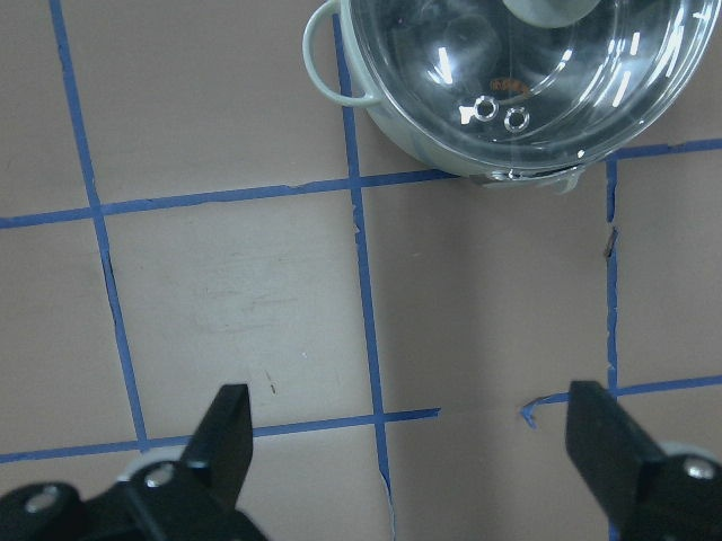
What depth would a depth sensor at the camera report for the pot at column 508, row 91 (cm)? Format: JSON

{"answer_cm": 43.4}

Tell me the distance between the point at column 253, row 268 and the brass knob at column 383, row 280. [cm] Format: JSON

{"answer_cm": null}

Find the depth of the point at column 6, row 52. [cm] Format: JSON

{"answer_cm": 45.6}

